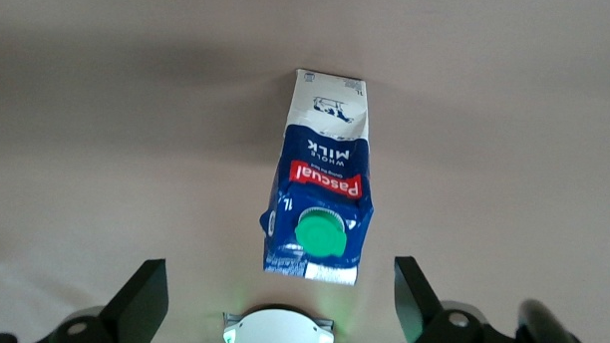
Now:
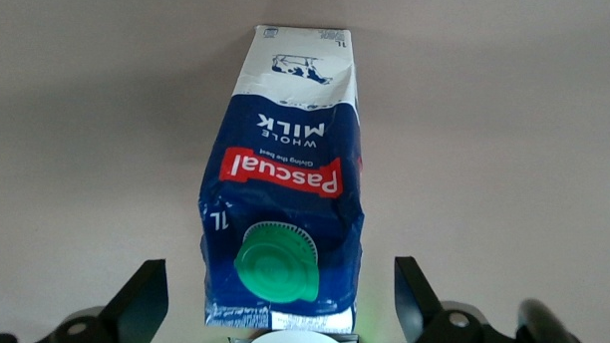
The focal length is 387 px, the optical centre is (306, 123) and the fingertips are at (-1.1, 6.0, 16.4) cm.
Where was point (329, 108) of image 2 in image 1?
[352, 140]
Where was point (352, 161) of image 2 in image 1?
[367, 177]
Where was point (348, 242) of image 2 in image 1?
[362, 225]
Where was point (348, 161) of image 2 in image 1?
[365, 177]
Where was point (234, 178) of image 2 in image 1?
[298, 180]
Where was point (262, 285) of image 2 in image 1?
[310, 244]
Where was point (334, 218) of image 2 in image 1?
[356, 210]
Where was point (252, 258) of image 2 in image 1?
[306, 228]
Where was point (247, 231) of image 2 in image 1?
[303, 212]
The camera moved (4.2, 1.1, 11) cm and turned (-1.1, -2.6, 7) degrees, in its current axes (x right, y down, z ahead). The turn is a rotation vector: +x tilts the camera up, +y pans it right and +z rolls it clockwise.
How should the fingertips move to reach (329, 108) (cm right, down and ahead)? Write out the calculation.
Same point in image 1: (352, 140)
Lens distortion: small
Without the rotation = (352, 140) rotated by (1.1, 2.6, -7) degrees = (371, 126)
Shift in x = 371 − 329 = 42 px
Pixels from centre = 371 − 306 = 65 px
Depth = (focal length × move right − pixels from centre × move ahead) / shift = (387 × 4.2 − 65 × 11) / 42 = (1625.4 − 715) / 42 = 910.4 / 42 = 21.7 cm
Right of the camera = (x − centre x) × depth / focal length = (329 − 306) × 21.7 / 387 = 1.3 cm
Down from the camera = (y − centre y) × depth / focal length = (108 − 123) × 21.7 / 387 = -0.8 cm
Offset = (right, down, depth) − fingertips = (1.3, -0.8, 21.7) − (-1.1, 6.0, 16.4) = (2.4, -6.8, 5.3) cm
Between the fingers? no
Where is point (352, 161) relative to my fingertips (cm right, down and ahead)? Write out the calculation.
Same point in image 1: (367, 177)
Lens distortion: small
Without the rotation = (367, 177) rotated by (1.1, 2.6, -7) degrees = (391, 161)
Shift in x = 391 − 352 = 39 px
Pixels from centre = 391 − 306 = 85 px
Depth = (focal length × move right − pixels from centre × move ahead) / shift = (387 × 4.2 − 85 × 11) / 39 = (1625.4 − 935) / 39 = 690.4 / 39 = 17.7 cm
Right of the camera = (x − centre x) × depth / focal length = (352 − 306) × 17.7 / 387 = 2.1 cm
Down from the camera = (y − centre y) × depth / focal length = (161 − 123) × 17.7 / 387 = 1.7 cm
Offset = (right, down, depth) − fingertips = (2.1, 1.7, 17.7) − (-1.1, 6.0, 16.4) = (3.2, -4.3, 1.3) cm
Between the fingers? no
